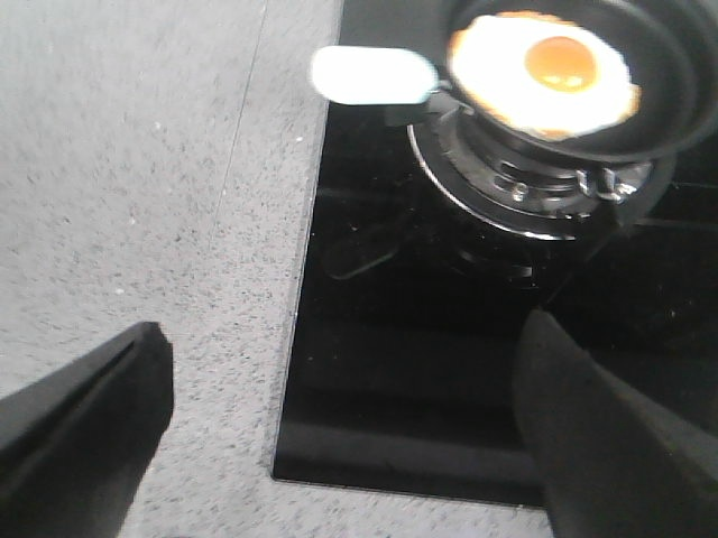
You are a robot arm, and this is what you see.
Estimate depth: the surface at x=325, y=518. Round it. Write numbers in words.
Twenty-seven centimetres.
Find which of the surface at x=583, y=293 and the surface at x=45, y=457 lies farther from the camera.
The surface at x=583, y=293.
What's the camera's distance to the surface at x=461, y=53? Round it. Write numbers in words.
Thirty-two centimetres.
